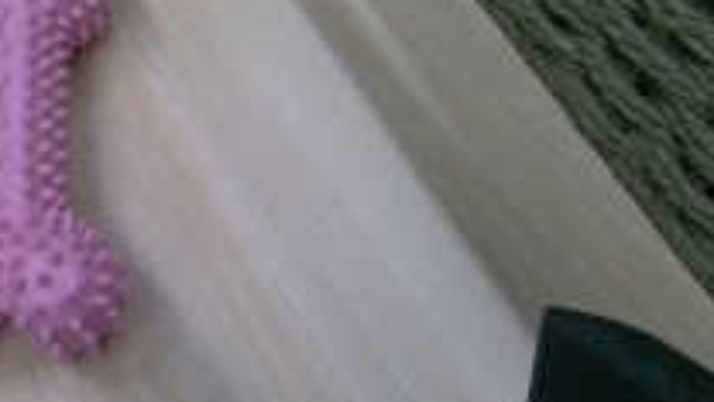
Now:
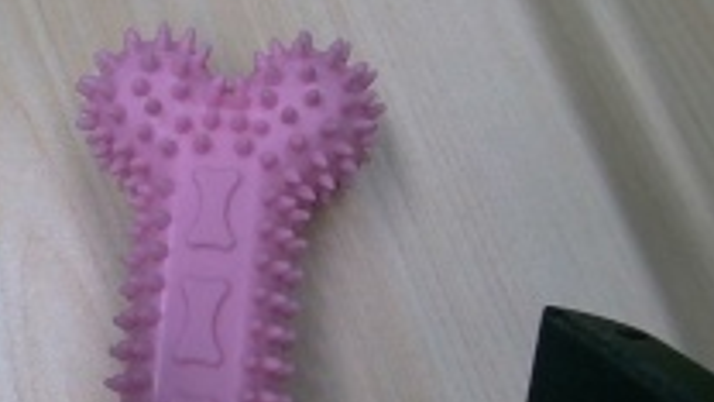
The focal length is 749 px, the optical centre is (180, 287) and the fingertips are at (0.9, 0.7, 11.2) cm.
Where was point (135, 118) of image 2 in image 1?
out of view
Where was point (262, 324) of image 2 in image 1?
[35, 98]
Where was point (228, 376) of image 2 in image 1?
[11, 132]
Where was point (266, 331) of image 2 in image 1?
[38, 103]
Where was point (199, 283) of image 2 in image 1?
out of view
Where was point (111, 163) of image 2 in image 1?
out of view
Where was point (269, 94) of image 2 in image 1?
out of view
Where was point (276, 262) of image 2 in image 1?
[42, 60]
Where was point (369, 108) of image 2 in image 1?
out of view
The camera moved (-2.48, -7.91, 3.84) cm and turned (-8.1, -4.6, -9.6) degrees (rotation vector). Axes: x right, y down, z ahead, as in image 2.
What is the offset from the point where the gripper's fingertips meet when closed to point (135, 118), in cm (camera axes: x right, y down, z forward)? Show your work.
Same point in image 1: out of view, so can't triangulate
Depth: about 14.0 cm
Right of the camera = (x - centre x) * depth / focal length = (135 - 180) * 14.0 / 749 = -0.8 cm
Down from the camera = (y - centre y) * depth / focal length = (118 - 287) * 14.0 / 749 = -3.2 cm
Offset = (right, down, depth) - fingertips = (-0.8, -3.2, 14.0) - (0.9, 0.7, 11.2) = (-1.7, -3.9, 2.8) cm
Between the fingers? no
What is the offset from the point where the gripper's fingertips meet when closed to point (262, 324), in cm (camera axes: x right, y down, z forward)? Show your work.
Same point in image 1: (35, 98)
Lens distortion: small
Corrected for the turn = (35, 98) rotated by (8.1, 4.6, 9.6) degrees = (135, -34)
Disparity in y = -34 - 324 = -358 px
Pixels from centre = -34 - 287 = -321 px
Depth = (focal length * move down - pixels from centre * move ahead) / disparity = (749 * (-7.91) - (-321) * 3.84) / (-358) = (-5924.59 - (-1232.64)) / (-358) = -4691.95 / (-358) = 13.1 cm
Right of the camera = (x - centre x) * depth / focal length = (262 - 180) * 13.1 / 749 = 1.4 cm
Down from the camera = (y - centre y) * depth / focal length = (324 - 287) * 13.1 / 749 = 0.6 cm
Offset = (right, down, depth) - fingertips = (1.4, 0.6, 13.1) - (0.9, 0.7, 11.2) = (0.5, -0.1, 1.9) cm
Between the fingers? no
